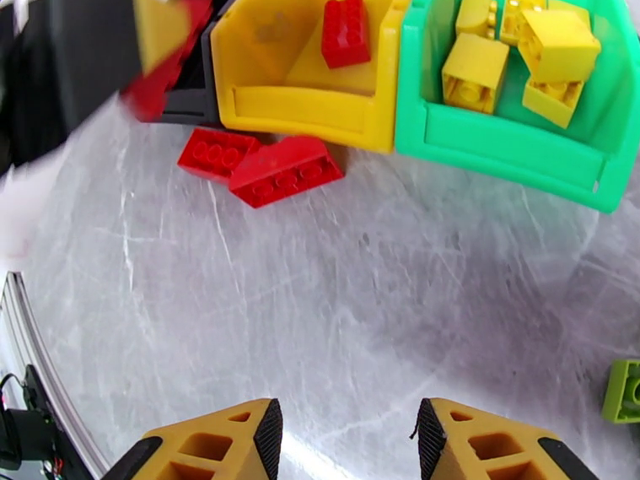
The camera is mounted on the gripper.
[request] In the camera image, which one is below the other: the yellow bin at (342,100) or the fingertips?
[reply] The fingertips appear below the yellow bin at (342,100) in the camera image.
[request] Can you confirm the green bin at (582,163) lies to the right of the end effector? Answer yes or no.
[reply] Yes
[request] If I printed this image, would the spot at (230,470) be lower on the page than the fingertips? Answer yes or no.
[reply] Yes.
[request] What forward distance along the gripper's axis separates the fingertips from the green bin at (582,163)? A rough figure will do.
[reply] Estimated 0.08 m.
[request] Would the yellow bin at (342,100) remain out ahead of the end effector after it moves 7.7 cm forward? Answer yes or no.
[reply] Yes
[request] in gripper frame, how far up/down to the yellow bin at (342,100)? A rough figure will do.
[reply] Shift 0.07 m up.
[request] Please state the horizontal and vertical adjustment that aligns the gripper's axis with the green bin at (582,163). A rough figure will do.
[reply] Move 0.11 m right and 0.05 m up.
